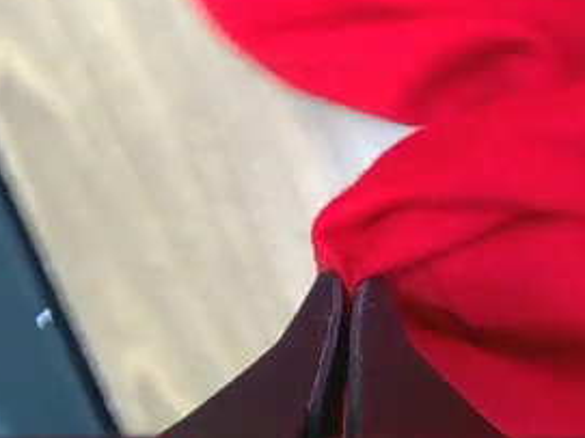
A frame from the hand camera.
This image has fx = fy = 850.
Q: Please determine how far apart pixel 484,434 and pixel 134,247 are. [cm]
A: Somewhere around 21.1 cm.
Q: What's the depth of pixel 134,247 in this frame? [cm]
A: Around 27.9 cm.
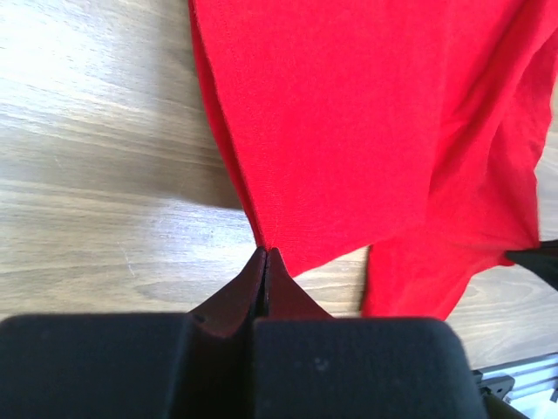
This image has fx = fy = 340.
Q: Please determine how far apart pixel 389,202 and pixel 209,81 are. [cm]
A: Somewhere around 16.5 cm.
Q: What's the depth of pixel 117,51 in this frame? [cm]
A: Around 16.8 cm.
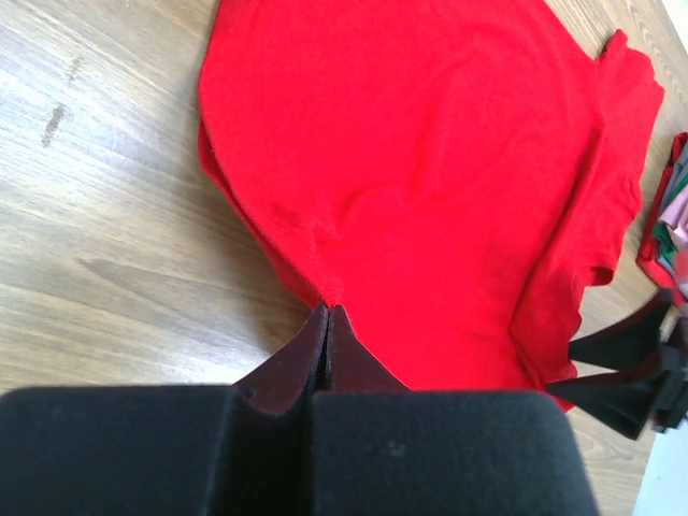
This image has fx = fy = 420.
Q: Please determine how far apart pixel 312,291 and pixel 617,428 are. [cm]
A: Somewhere around 30.4 cm.
Q: What's the depth of pixel 597,36 in this frame? [cm]
A: Around 49.0 cm.
